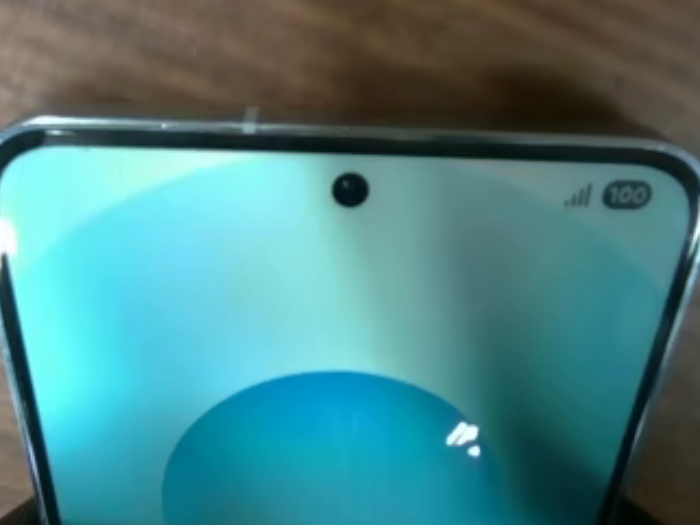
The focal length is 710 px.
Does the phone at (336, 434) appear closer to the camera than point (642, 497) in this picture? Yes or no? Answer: yes
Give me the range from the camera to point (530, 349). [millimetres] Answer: 74 millimetres
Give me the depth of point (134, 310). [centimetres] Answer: 7.0 centimetres
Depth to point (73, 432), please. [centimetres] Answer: 7.5 centimetres
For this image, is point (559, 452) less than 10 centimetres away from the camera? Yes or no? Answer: yes
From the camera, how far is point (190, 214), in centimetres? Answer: 6.6 centimetres
